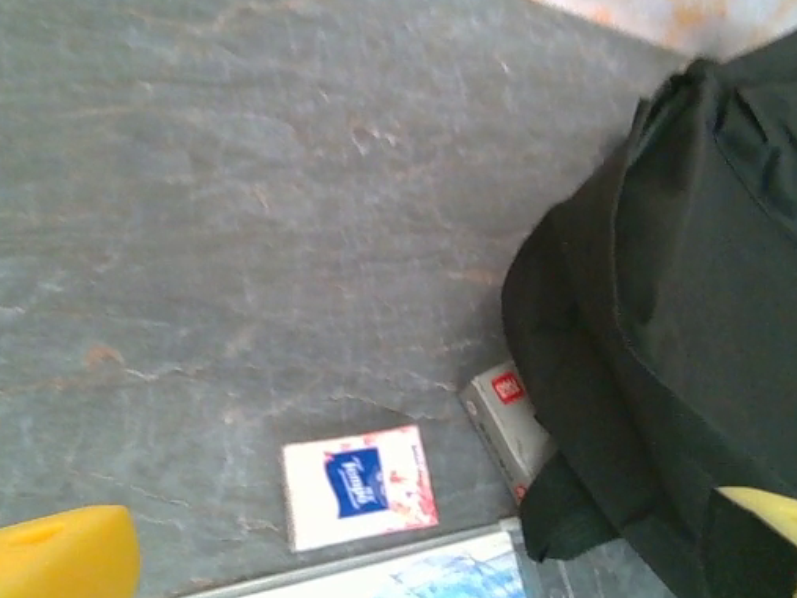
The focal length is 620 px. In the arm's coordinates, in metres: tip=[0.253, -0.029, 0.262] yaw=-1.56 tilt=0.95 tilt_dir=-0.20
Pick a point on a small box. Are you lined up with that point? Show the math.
Small box: pixel (503, 406)
Going straight down, the gripper lands at: (285, 580)
Offset right in the image ≈ 0.111 m
Offset up in the image ≈ 0.089 m
Image right, in the arm's axes = (cos(yaw), sin(yaw)) = (cos(-1.56), sin(-1.56)) = (0.011, -1.000)
Image up, in the arm's axes = (-sin(yaw), cos(yaw)) = (1.000, 0.011)
Move = offset right × image right + offset up × image up = 0.111 × (0.011, -1.000) + 0.089 × (1.000, 0.011) = (0.090, -0.110) m
Goal = tip + move = (0.253, -0.029) + (0.090, -0.110) = (0.343, -0.139) m
Length of the move = √(0.090² + (-0.110)²) = 0.142 m
Lined up (within 0.02 m)? 0.142 ≥ 0.02, so no
